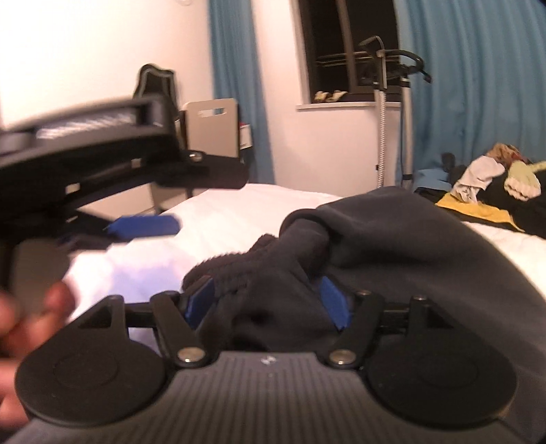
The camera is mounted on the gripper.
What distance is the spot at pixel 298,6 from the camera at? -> 1278 millimetres
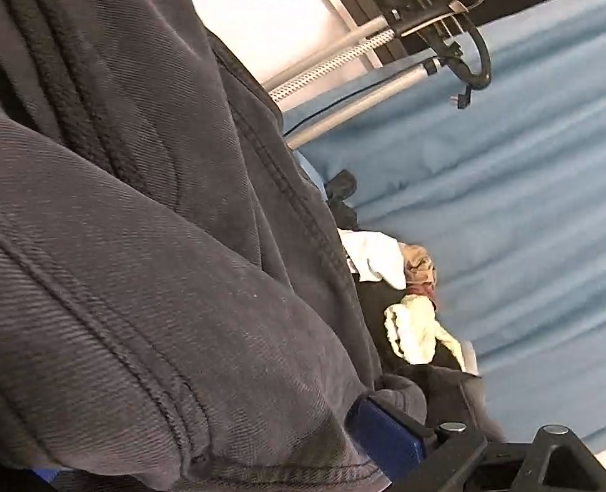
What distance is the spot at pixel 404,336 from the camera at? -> 1073 millimetres
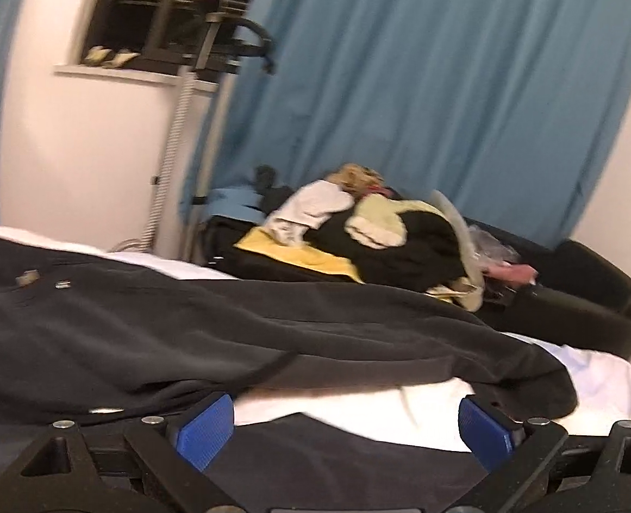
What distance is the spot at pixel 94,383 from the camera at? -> 298 millimetres
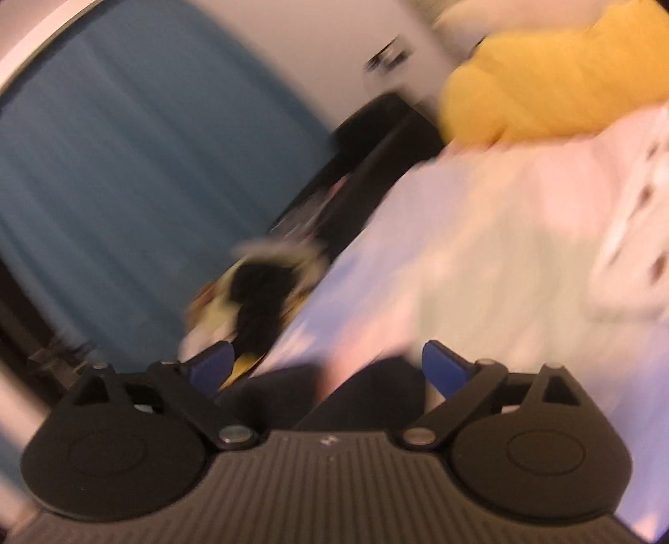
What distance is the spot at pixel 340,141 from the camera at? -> 1472 millimetres
